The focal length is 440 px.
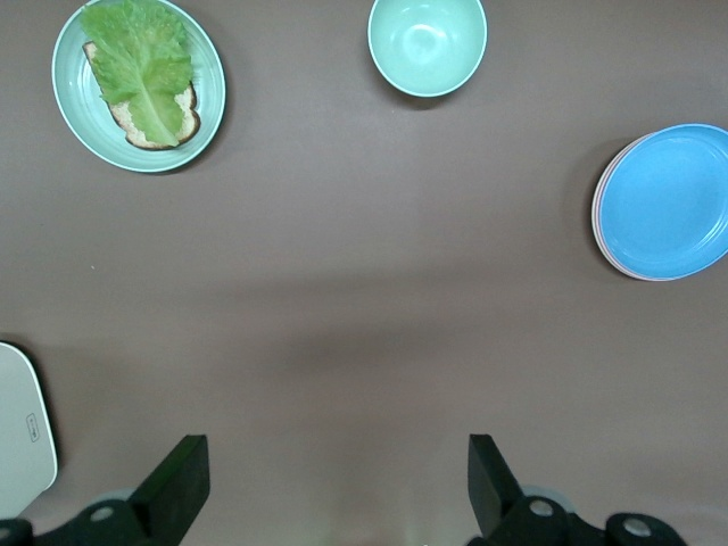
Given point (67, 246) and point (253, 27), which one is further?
point (67, 246)

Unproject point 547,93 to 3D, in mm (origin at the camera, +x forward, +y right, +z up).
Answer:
(559, 230, 235)

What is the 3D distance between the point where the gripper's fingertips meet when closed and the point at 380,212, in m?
0.444

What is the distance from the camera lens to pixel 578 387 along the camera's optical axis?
0.646m

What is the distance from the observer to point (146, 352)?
2.006ft

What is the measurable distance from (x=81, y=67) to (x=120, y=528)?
0.600 metres

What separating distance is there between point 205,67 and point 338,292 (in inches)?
12.79

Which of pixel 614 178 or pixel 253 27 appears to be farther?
pixel 614 178

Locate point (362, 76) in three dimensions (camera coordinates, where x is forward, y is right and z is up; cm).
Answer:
(54.7, -0.7, 25.0)

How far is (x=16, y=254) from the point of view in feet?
1.891

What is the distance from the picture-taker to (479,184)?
0.579 m

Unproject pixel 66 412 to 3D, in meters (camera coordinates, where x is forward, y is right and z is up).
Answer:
(0.626, -0.432, -0.193)

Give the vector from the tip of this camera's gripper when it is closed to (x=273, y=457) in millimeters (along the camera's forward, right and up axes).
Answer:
(488, -129, -205)

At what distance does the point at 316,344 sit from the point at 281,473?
0.214 m

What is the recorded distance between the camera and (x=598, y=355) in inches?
25.07

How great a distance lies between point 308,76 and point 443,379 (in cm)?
44.4

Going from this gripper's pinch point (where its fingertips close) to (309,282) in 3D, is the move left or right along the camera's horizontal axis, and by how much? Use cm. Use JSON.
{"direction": "left", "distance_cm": 6.8}

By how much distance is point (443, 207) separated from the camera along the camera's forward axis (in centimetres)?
58.3

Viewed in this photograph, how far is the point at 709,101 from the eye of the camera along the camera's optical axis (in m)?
0.567

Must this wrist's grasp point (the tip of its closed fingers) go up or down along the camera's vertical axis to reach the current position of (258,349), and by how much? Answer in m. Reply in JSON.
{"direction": "down", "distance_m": 0.038}

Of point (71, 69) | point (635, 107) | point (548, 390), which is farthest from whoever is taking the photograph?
point (548, 390)

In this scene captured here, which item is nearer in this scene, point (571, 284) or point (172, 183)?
point (172, 183)

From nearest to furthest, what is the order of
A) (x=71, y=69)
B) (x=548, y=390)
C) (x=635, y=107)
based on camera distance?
(x=71, y=69) → (x=635, y=107) → (x=548, y=390)

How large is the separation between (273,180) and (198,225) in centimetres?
11.6

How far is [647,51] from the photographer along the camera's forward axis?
0.552 metres

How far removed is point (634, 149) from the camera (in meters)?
0.559

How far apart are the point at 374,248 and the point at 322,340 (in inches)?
5.83
